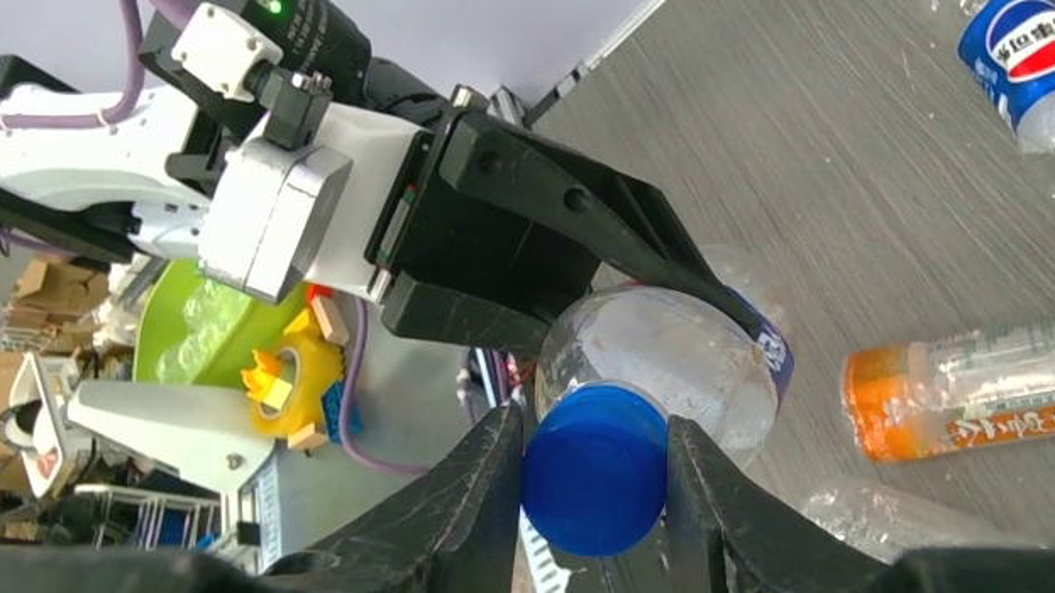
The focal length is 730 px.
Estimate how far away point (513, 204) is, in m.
0.236
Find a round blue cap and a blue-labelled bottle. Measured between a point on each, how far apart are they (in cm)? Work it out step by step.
Round blue cap: at (596, 466), depth: about 14.0 cm
Blue-labelled bottle: at (647, 356), depth: about 20.5 cm
Offset across the image: about 2.4 cm
Depth offset = 20.5 - 14.0 = 6.5 cm
Straight-line distance = sqrt(offset across the image^2 + depth offset^2) = sqrt(2.4^2 + 6.5^2) = 6.9 cm
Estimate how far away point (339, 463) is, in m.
0.787
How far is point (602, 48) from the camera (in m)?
0.745
